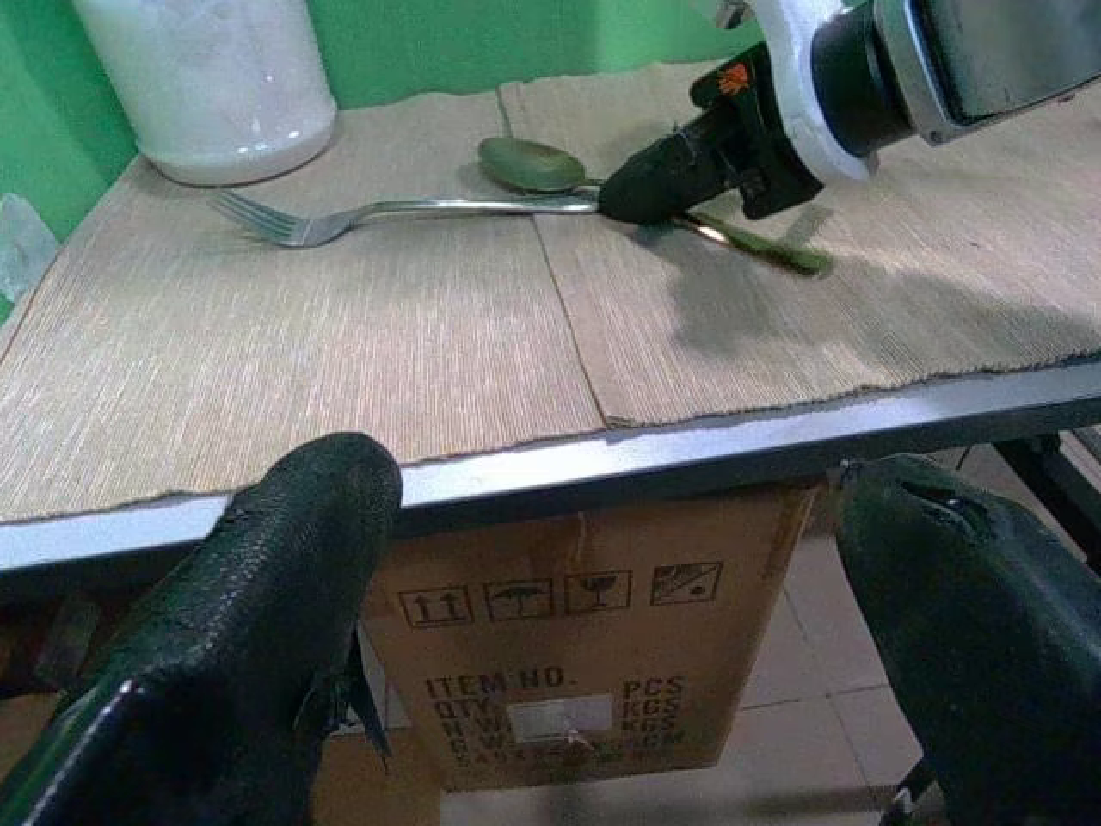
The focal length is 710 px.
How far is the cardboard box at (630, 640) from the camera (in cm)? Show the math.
Real size ≈ 31.4 cm
Endpoints: (387, 672), (767, 623)
Size in the image = sqrt((767 - 387)^2 + (672 - 623)^2) = 383 px
Distance = focal length * real size / size in the image = 710 * 31.4 / 383 = 58.2 cm
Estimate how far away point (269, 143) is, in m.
0.387
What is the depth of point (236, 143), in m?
0.378
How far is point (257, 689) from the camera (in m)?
0.062
